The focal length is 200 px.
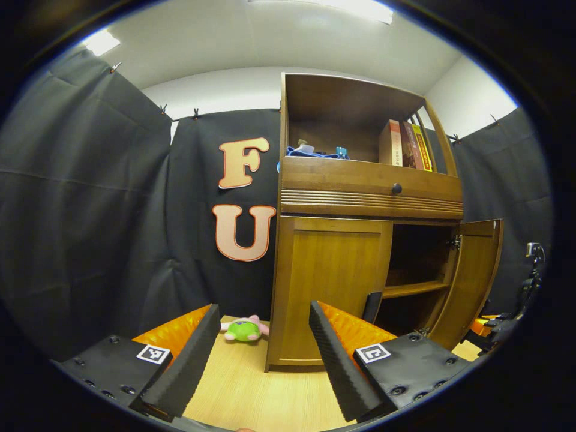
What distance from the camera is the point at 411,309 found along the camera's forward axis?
601mm

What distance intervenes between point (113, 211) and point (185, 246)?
488 millimetres

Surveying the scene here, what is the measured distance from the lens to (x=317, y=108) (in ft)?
2.495

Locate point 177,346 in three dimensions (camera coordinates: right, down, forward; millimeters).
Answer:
(-59, 85, 71)

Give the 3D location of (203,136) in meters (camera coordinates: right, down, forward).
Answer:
(-0.528, -0.591, 1.056)

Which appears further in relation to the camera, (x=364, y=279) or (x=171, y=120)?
(x=171, y=120)

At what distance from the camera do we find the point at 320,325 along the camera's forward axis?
4.64 inches

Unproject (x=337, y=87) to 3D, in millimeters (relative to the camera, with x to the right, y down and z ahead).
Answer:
(222, -585, 593)

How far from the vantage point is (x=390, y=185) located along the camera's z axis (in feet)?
1.412

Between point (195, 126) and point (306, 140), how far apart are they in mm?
770

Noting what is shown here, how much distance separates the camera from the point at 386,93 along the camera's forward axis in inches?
22.13

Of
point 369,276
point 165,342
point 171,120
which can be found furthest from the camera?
point 171,120

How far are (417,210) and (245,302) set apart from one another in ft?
3.190

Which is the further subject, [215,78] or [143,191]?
[215,78]

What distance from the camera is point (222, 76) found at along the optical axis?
1.173 meters

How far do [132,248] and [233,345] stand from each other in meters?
0.710

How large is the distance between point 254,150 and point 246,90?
2.302 feet

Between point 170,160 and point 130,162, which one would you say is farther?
point 170,160

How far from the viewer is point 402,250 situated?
0.756m

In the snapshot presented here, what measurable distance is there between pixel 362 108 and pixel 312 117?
256 mm

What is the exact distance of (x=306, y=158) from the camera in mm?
451

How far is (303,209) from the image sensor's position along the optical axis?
440 millimetres

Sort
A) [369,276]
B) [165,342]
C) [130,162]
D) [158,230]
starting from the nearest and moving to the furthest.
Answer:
1. [165,342]
2. [369,276]
3. [130,162]
4. [158,230]
